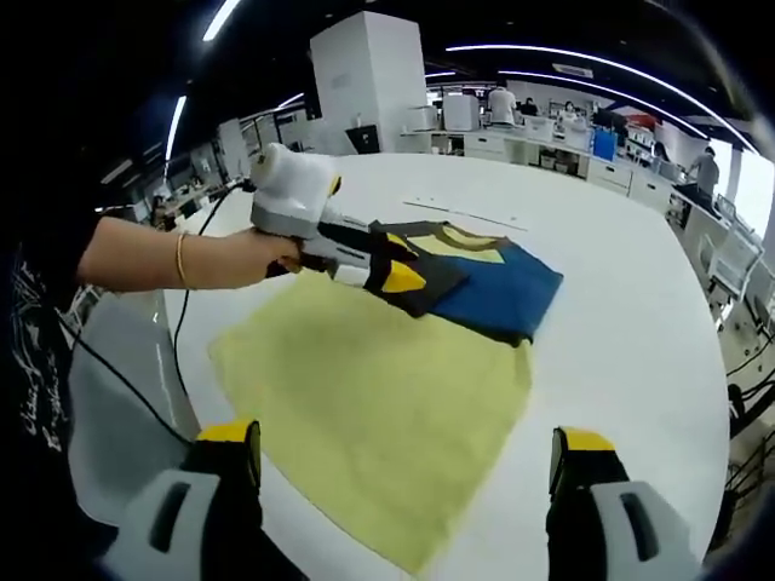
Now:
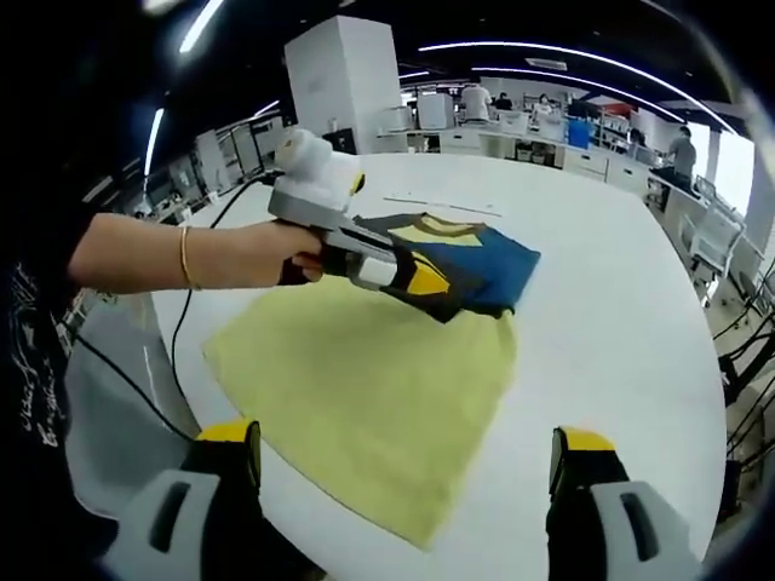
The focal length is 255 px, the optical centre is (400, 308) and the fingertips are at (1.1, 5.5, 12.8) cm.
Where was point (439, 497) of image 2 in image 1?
[437, 529]
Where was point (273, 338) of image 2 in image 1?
[275, 344]
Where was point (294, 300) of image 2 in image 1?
[297, 305]
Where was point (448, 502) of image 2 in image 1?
[446, 537]
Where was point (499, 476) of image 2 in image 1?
[500, 512]
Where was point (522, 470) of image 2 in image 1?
[526, 503]
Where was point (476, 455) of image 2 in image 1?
[479, 490]
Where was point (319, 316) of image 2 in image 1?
[321, 324]
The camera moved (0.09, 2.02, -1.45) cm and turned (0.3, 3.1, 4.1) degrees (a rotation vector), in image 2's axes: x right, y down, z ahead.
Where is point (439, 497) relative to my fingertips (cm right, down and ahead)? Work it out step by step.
Same point in image 1: (437, 529)
Lens distortion: too large to triangulate
Estimated depth ≈ 14.6 cm
Right of the camera ≈ 2.8 cm
Down from the camera ≈ 13.8 cm
Offset = (right, down, depth) − fingertips = (2.8, 13.8, 14.6) − (1.1, 5.5, 12.8) = (1.7, 8.3, 1.8) cm
If I closed now, would that point be between the fingertips? no
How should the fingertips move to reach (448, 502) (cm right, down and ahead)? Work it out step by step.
Same point in image 1: (446, 537)
Lens distortion: too large to triangulate
Estimated depth ≈ 14.2 cm
Right of the camera ≈ 3.5 cm
Down from the camera ≈ 14.1 cm
Offset = (right, down, depth) − fingertips = (3.5, 14.1, 14.2) − (1.1, 5.5, 12.8) = (2.4, 8.6, 1.4) cm
If I closed now, would that point be between the fingertips? no
